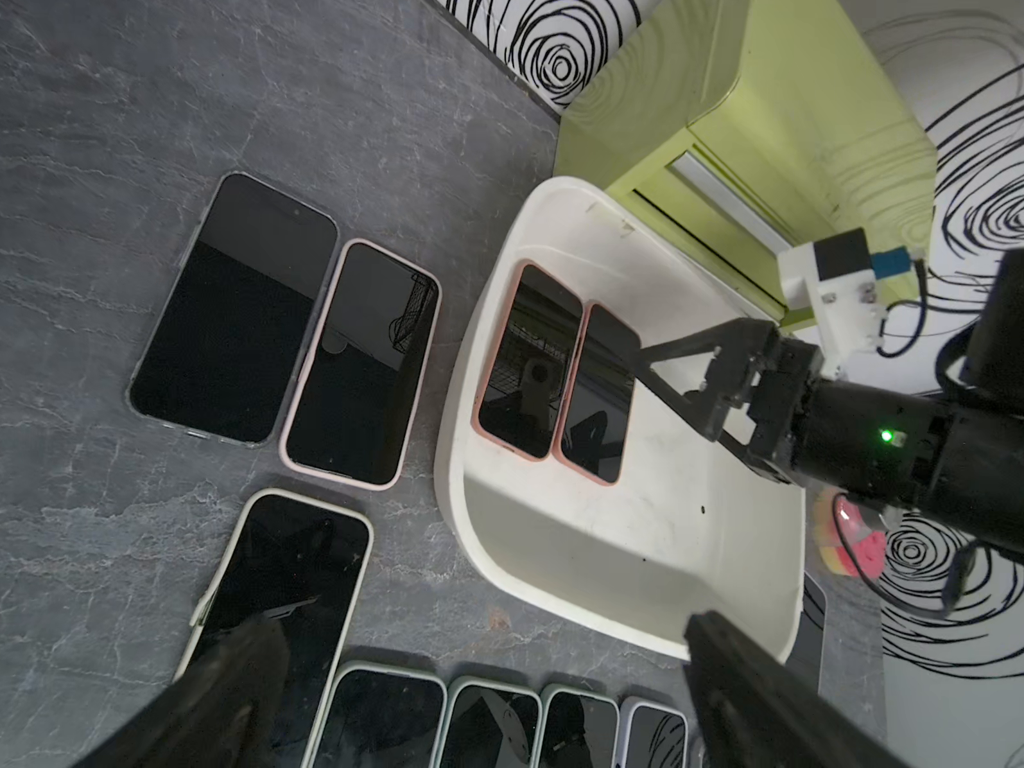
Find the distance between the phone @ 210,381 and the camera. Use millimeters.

240 millimeters

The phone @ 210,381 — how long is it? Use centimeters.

15.0 centimeters

